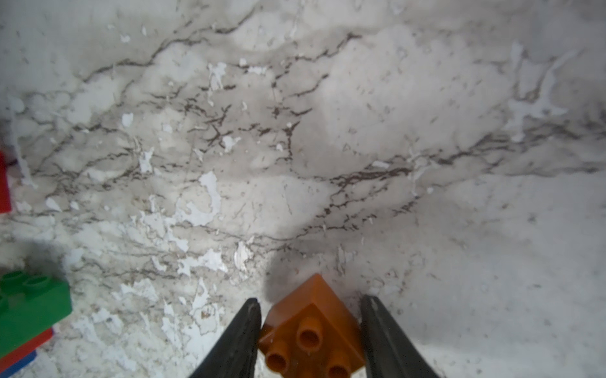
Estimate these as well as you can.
Is the distance from the camera to point (x=62, y=153) greater than the distance to point (x=279, y=74)?
a) No
b) Yes
Answer: b) Yes
How far apart are point (x=300, y=88) and point (x=261, y=190) in real space, point to point?
a) 14.7 centimeters
b) 2.3 centimeters
c) 7.9 centimeters
d) 4.3 centimeters
Answer: d) 4.3 centimeters
the depth at point (x=429, y=42)?
a) 7.6 centimeters
b) 22.7 centimeters
c) 13.1 centimeters
d) 39.1 centimeters
Answer: a) 7.6 centimeters
Work out how far point (x=261, y=190) is from the camera's viewpoint.
a) 9.6 centimeters
b) 5.2 centimeters
Answer: a) 9.6 centimeters
Could you estimate how far point (x=440, y=200) is from the camera?
a) 4.9 centimeters
b) 2.9 centimeters
c) 8.5 centimeters
Answer: c) 8.5 centimeters
Guess how far point (x=541, y=111) is from the lens.
a) 7.4 centimeters
b) 14.5 centimeters
Answer: a) 7.4 centimeters
What's the range from the camera to point (x=300, y=88)?
a) 5.3 centimeters
b) 8.6 centimeters
Answer: b) 8.6 centimeters
